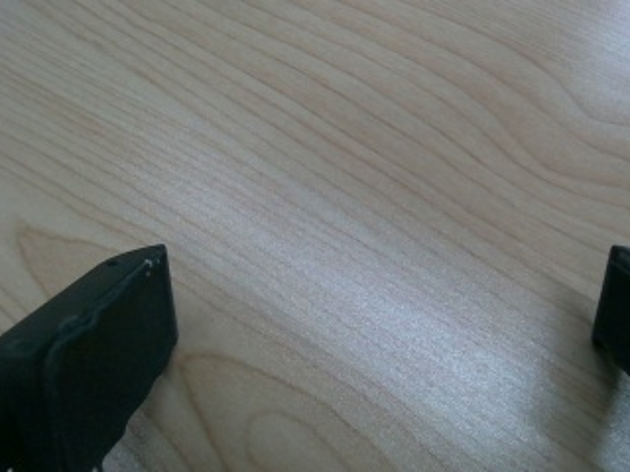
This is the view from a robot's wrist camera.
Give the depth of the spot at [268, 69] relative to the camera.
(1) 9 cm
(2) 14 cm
(2) 14 cm
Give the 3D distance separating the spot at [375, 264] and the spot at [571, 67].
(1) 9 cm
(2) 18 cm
(1) 9 cm
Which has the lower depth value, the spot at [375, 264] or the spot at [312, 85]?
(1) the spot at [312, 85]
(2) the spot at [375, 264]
(2) the spot at [375, 264]
